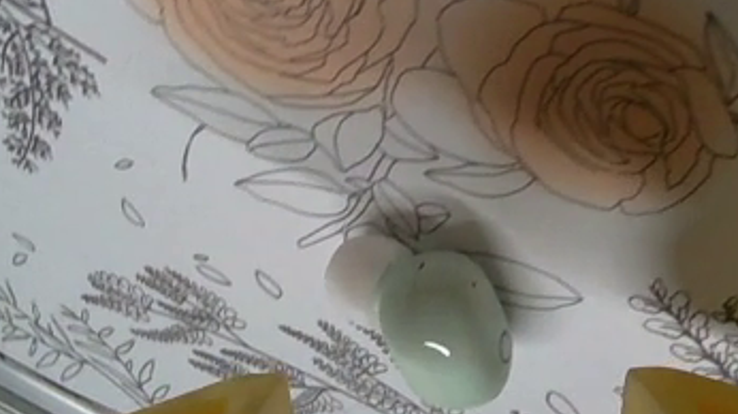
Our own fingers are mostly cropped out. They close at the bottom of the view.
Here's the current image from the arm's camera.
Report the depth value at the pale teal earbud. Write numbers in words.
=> nine centimetres
